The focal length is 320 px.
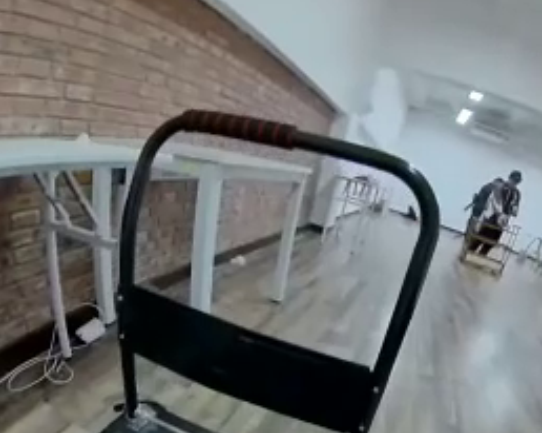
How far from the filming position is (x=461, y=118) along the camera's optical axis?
177.39 inches

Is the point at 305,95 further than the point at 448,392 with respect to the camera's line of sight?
Yes

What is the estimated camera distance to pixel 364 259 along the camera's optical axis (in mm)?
2997

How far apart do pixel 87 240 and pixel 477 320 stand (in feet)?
7.936

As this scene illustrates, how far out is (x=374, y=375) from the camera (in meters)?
0.391

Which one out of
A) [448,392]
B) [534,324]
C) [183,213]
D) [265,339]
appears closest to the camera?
[265,339]

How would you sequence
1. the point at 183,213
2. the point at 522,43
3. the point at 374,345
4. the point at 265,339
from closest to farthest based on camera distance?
the point at 265,339 < the point at 374,345 < the point at 183,213 < the point at 522,43

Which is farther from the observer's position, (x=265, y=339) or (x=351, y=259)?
(x=351, y=259)

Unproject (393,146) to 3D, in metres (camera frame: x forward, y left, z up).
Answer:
(5.038, -1.904, 1.216)

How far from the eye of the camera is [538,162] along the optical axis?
12.587 ft

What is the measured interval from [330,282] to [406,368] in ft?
3.368

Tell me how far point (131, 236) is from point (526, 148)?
5.342 metres

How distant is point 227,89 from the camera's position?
73.56 inches

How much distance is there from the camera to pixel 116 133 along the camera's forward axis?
4.276 feet

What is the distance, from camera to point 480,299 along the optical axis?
2476 millimetres

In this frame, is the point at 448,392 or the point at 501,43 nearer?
the point at 448,392

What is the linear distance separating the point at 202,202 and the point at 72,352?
0.770 meters

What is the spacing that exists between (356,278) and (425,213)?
2.126m

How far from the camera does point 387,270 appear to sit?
2794 millimetres

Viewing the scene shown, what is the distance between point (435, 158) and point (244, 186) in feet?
12.180

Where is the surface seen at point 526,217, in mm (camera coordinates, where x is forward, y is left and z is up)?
(3920, -3777, 239)

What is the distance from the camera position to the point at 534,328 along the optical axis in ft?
6.422

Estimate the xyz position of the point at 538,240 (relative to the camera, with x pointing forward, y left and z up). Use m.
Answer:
(3.739, -3.939, -0.096)
